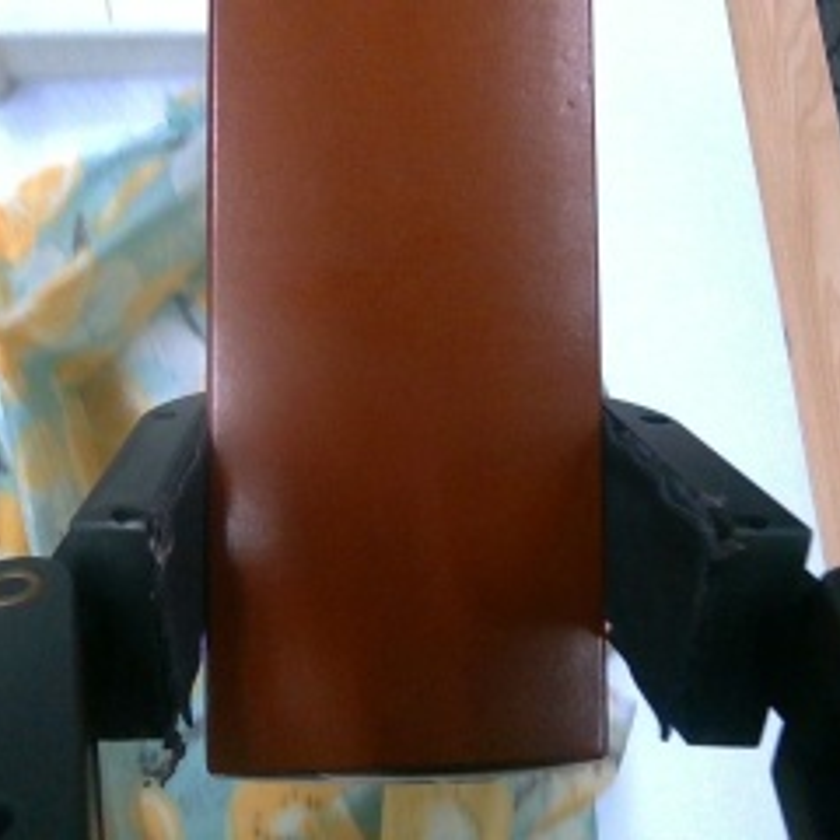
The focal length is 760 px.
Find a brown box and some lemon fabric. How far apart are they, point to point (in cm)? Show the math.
Brown box: at (407, 351), depth: about 9.0 cm
Lemon fabric: at (5, 400), depth: about 19.4 cm
Difference across the image: about 9.2 cm
Depth difference = 19.4 - 9.0 = 10.4 cm
Straight-line distance = sqrt(difference across the image^2 + depth difference^2) = sqrt(9.2^2 + 10.4^2) = 13.9 cm
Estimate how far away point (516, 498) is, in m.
0.089
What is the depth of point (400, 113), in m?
0.091
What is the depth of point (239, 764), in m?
0.086
